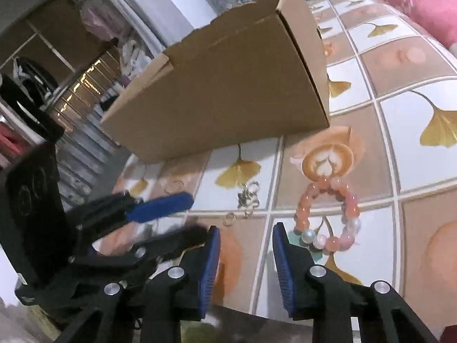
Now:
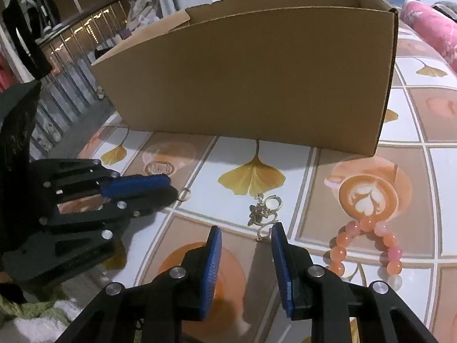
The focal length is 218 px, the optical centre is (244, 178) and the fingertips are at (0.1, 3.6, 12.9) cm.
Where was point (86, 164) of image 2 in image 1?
[111, 199]
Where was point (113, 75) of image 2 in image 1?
[122, 126]
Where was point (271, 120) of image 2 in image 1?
[240, 126]
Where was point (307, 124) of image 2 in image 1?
[265, 120]
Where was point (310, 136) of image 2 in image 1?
[274, 128]
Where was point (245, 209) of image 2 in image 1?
[235, 197]
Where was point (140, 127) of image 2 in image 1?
[153, 160]
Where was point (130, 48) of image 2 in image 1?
[128, 102]
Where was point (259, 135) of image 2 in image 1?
[238, 139]
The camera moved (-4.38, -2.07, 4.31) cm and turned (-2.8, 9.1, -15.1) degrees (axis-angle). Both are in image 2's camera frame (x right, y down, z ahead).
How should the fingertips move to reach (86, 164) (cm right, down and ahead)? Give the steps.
Same point in image 1: (111, 199)
Lens distortion: too large to triangulate
Estimated depth ≈ 15.1 cm
Right of the camera ≈ -13.7 cm
Down from the camera ≈ -1.2 cm
Offset = (right, down, depth) - fingertips = (-13.7, -1.2, 15.1) - (0.1, 3.6, 12.9) = (-13.8, -4.8, 2.2) cm
Between the fingers? no
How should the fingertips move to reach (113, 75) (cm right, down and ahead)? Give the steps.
Same point in image 1: (122, 126)
Lens distortion: too large to triangulate
Estimated depth ≈ 18.3 cm
Right of the camera ≈ -14.1 cm
Down from the camera ≈ -11.1 cm
Offset = (right, down, depth) - fingertips = (-14.1, -11.1, 18.3) - (0.1, 3.6, 12.9) = (-14.2, -14.7, 5.4) cm
Between the fingers? no
